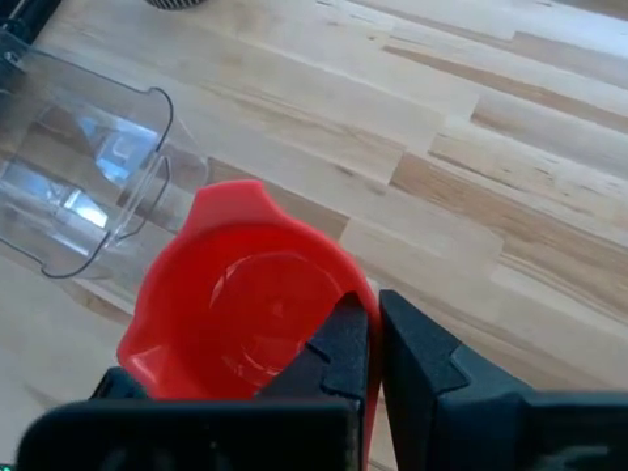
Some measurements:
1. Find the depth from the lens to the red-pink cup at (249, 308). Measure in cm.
12.8cm
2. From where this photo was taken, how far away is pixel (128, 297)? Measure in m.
0.423m
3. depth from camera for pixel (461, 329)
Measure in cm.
36.1cm
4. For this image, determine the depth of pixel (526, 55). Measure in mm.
411mm
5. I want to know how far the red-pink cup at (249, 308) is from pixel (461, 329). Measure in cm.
28.2cm
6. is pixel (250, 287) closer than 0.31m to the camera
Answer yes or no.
yes
